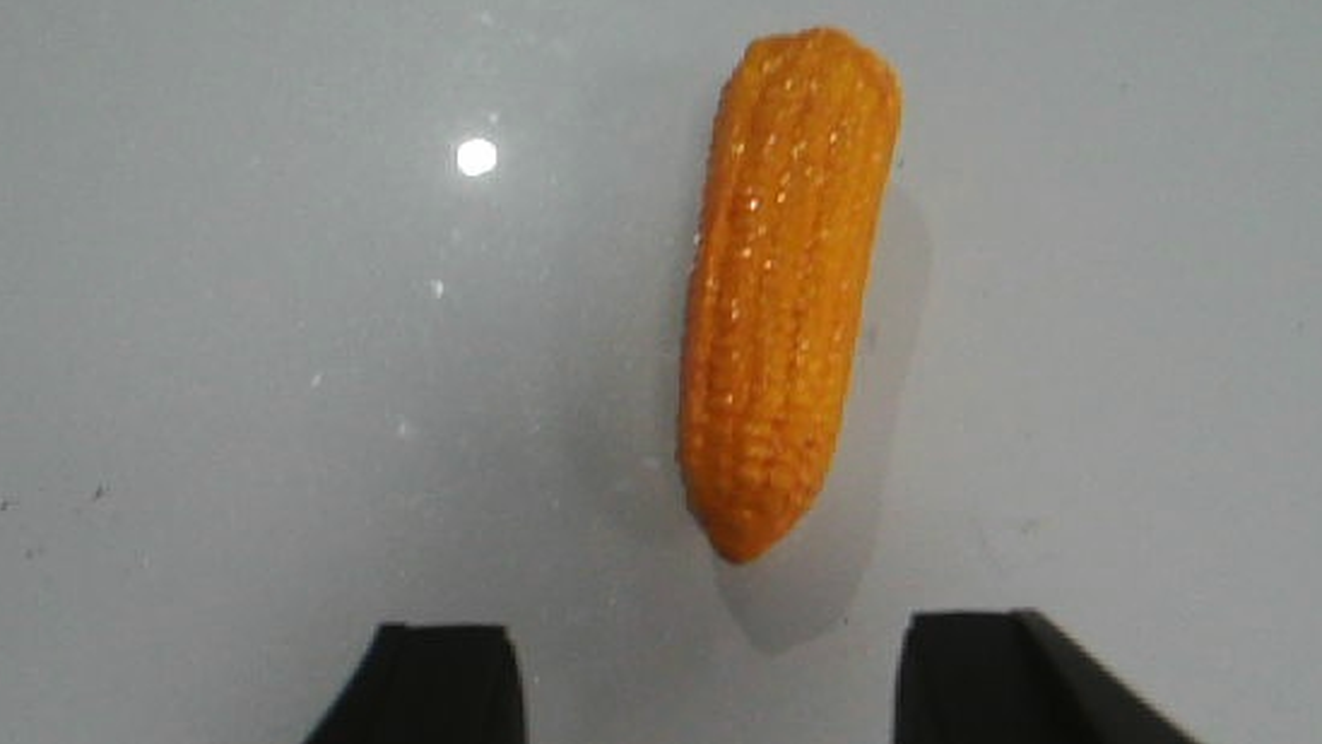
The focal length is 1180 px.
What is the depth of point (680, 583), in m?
0.291
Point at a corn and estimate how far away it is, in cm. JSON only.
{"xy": [807, 114], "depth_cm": 28.4}
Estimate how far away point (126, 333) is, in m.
0.318
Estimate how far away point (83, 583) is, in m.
0.296
